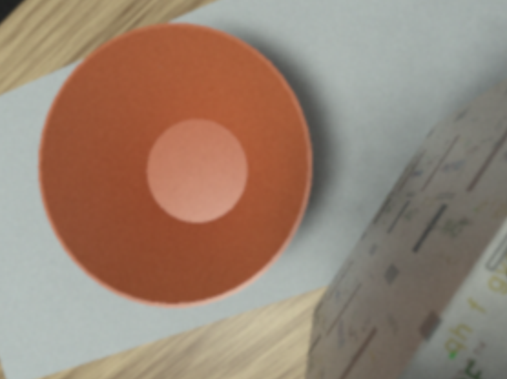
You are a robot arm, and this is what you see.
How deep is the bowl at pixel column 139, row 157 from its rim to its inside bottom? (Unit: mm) Approx. 68 mm
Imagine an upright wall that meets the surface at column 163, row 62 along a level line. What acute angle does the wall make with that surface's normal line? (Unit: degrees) Approx. 55 degrees
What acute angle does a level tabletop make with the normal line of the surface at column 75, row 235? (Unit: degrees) Approx. 34 degrees
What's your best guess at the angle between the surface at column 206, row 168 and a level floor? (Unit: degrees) Approx. 0 degrees
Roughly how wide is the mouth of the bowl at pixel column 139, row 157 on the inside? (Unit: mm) Approx. 171 mm
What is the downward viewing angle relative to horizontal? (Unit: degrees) Approx. 82 degrees
